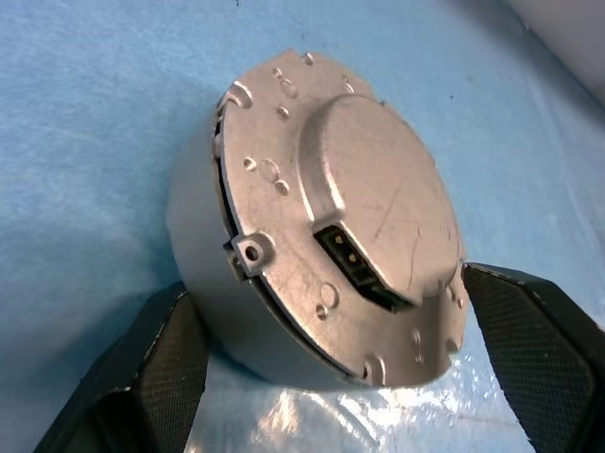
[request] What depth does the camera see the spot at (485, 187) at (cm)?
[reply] 24.6
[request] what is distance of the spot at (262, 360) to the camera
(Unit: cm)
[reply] 8.8
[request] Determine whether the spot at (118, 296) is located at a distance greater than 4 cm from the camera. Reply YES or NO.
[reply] YES
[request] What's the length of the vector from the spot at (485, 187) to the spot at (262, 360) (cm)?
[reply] 21.4
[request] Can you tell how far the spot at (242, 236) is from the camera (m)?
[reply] 0.073
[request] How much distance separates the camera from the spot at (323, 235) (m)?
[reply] 0.084
